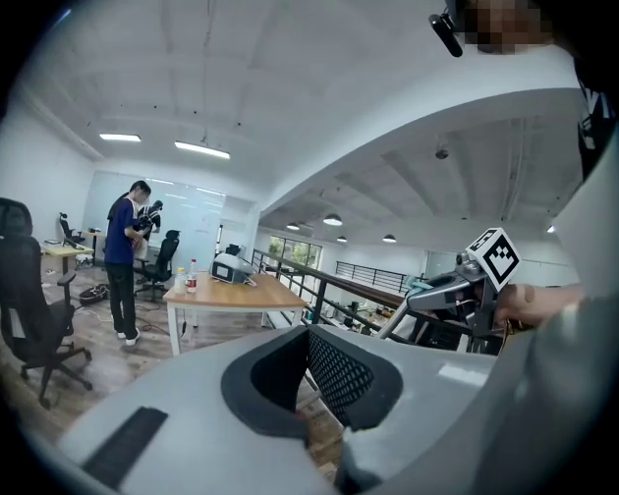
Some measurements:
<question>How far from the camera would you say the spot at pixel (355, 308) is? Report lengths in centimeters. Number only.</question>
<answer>736.2</answer>
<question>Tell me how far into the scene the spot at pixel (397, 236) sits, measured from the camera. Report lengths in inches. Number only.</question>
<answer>236.5</answer>
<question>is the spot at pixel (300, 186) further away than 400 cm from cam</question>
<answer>No</answer>
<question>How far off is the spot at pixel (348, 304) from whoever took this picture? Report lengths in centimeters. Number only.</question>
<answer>767.7</answer>
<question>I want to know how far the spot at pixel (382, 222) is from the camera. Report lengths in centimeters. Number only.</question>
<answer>659.8</answer>
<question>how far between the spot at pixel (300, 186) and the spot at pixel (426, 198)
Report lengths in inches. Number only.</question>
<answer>169.6</answer>
